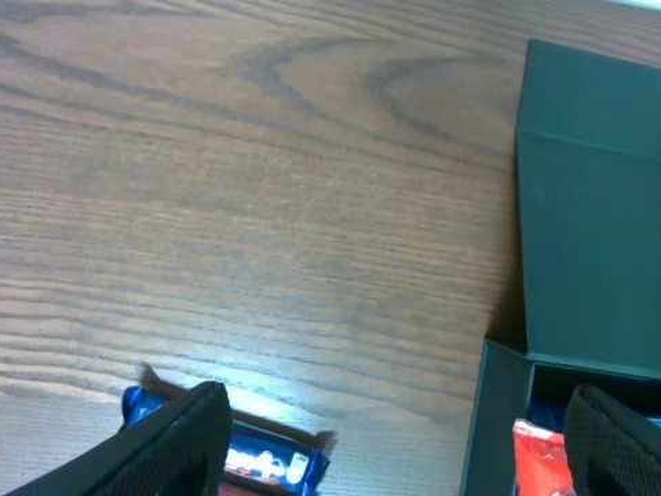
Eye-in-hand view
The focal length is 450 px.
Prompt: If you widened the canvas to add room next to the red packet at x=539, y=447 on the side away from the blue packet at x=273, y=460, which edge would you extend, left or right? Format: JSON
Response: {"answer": "right"}

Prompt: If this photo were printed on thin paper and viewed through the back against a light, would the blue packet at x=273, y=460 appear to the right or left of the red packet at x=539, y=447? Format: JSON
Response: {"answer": "right"}

